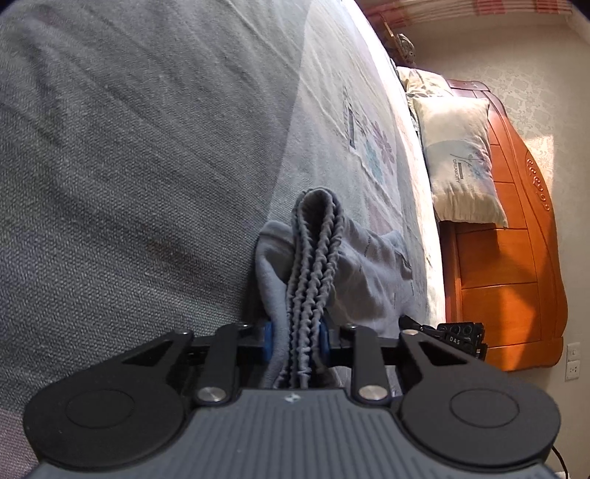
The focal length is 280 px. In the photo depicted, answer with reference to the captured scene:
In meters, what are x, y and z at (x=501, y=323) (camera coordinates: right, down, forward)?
(0.864, 0.310, 0.862)

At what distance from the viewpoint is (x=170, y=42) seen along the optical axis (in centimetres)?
10.6

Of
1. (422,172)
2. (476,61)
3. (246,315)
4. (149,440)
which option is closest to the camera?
(149,440)

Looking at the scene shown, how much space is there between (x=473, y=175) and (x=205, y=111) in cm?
117.0

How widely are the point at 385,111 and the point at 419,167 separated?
0.410 metres

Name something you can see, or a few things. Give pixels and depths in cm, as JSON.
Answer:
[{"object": "grey woven blanket", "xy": [129, 165], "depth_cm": 9.2}, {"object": "patterned sheet", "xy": [368, 147], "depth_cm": 37.7}]

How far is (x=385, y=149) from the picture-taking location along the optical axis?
0.473 m

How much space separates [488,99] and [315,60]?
1783mm

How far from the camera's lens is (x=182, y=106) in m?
0.114

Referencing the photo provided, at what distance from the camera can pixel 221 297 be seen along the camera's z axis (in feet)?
0.411

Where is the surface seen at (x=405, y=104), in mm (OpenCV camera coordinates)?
(522, -666, 1065)

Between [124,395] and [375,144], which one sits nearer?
[124,395]

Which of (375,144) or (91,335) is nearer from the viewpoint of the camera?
(91,335)

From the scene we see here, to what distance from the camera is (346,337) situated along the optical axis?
100 mm

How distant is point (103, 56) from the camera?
3.00 inches

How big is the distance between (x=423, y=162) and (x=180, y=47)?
112.1 centimetres

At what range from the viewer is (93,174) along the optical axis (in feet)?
0.260

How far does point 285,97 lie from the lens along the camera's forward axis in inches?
7.48
